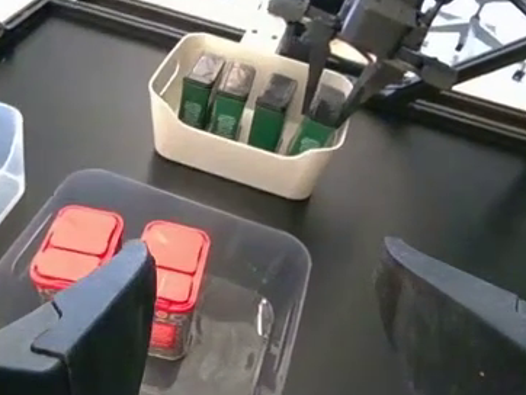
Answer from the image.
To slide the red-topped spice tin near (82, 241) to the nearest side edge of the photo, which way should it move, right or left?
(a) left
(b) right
a
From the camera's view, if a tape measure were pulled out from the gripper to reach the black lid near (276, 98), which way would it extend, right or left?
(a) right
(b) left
a
